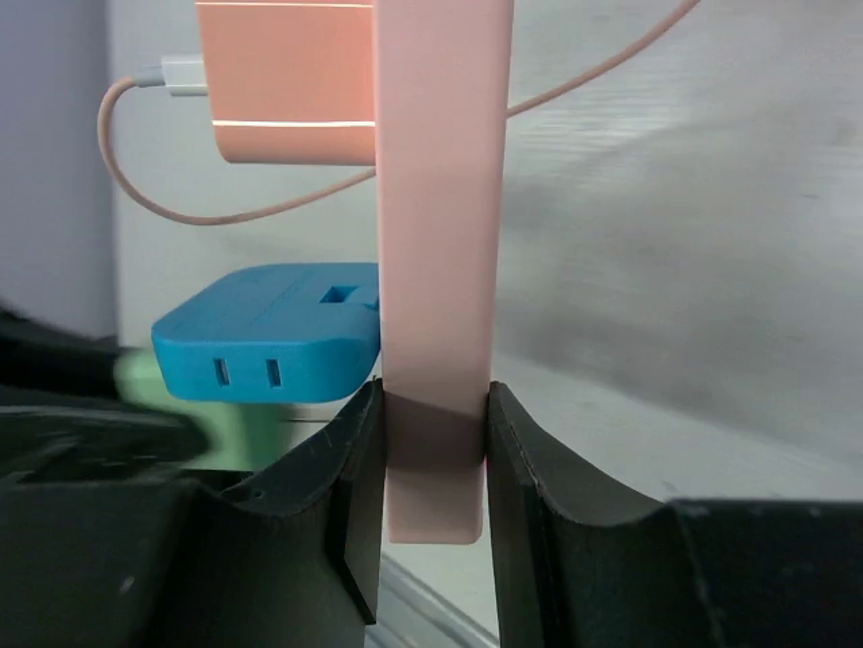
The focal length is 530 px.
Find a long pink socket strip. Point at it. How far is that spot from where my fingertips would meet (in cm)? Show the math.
Where the fingertips would meet: at (437, 396), depth: about 14.9 cm
Long pink socket strip: at (441, 50), depth: about 10.1 cm
Ahead = object depth - fingertip depth = 10.1 - 14.9 = -4.8 cm
Right of the fingertips: about 0.1 cm
Down from the fingertips: about -7.2 cm
Distance = sqrt(ahead^2 + right^2 + down^2) = sqrt((-4.8)^2 + 0.1^2 + (-7.2)^2) = 8.7 cm
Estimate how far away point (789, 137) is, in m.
0.178
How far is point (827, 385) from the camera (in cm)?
17.9
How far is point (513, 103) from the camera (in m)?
0.246
